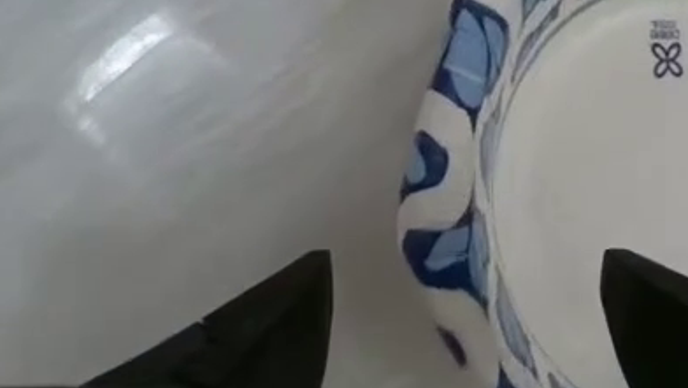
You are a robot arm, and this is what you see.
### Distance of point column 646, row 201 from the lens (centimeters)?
roughly 14.8 centimeters

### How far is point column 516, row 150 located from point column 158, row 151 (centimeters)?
roughly 8.5 centimeters

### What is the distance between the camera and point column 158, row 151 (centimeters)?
roughly 13.1 centimeters

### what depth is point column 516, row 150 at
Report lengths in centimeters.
roughly 14.0 centimeters

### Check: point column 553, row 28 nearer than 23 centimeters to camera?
yes

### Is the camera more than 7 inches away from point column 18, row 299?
no

